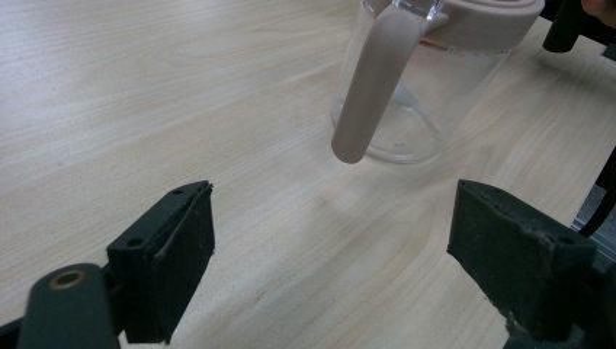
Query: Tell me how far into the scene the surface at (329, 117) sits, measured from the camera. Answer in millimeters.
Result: 211 mm
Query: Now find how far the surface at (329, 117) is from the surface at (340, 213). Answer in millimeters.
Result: 75 mm
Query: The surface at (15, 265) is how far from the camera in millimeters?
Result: 123 mm
